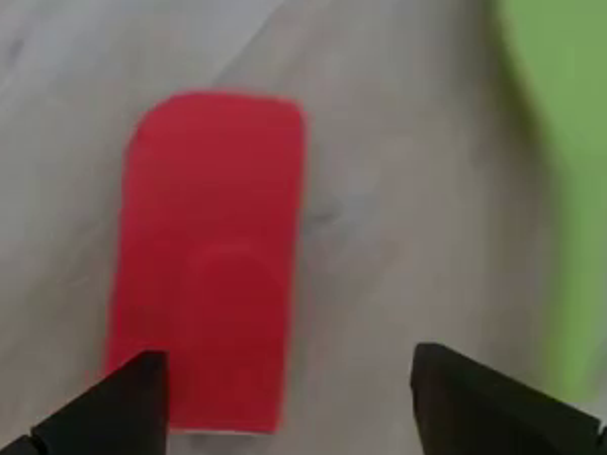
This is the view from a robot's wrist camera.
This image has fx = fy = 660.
[request] Give the depth of the spot at pixel 330,330 relative to the camera. Roughly is fine.
[reply] approximately 5 inches
[request] distance from camera to the spot at pixel 195,243? Roughly is fine.
[reply] approximately 4 inches
[request] For the log: distance between the spot at pixel 9,45 and the spot at pixel 25,193? Roughly is fine.
[reply] approximately 1 inch
[request] Straight-line distance, the spot at pixel 51,92 to the spot at pixel 347,100? Roughly is fine.
[reply] approximately 2 inches
[request] Under 2 inches from the camera, the spot at pixel 25,193? Return a boolean.
[reply] false
